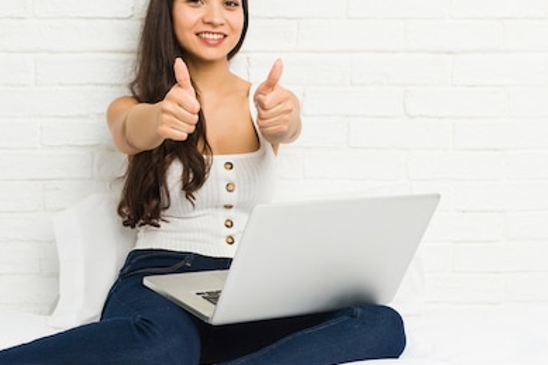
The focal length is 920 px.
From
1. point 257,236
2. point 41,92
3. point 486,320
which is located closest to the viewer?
point 257,236

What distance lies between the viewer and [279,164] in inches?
88.5

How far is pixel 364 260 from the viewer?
1615 mm

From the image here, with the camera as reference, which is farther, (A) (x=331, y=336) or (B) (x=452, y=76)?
(B) (x=452, y=76)

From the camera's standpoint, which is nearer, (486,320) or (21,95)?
(486,320)

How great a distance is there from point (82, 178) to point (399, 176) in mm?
775

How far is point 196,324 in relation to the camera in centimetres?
176

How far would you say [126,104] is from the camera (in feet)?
6.77

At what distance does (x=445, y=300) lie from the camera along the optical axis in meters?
2.31

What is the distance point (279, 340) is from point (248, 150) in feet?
1.87

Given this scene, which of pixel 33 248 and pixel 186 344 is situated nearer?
pixel 186 344

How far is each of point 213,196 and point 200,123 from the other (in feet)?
0.54

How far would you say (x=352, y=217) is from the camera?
151 cm

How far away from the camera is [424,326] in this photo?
1.84 metres

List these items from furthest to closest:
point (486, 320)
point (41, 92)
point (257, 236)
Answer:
point (41, 92)
point (486, 320)
point (257, 236)

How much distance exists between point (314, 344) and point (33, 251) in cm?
97

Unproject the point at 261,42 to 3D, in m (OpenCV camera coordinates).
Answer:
(-0.03, -0.34, 2.22)

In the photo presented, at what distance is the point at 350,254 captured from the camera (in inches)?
62.3

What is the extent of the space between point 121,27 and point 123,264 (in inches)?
22.2

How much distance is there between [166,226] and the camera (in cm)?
204

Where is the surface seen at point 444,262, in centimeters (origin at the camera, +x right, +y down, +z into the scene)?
(43, 20, 229)

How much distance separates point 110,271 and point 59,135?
0.37 metres

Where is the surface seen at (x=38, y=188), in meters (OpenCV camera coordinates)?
(-0.57, 0.01, 2.24)
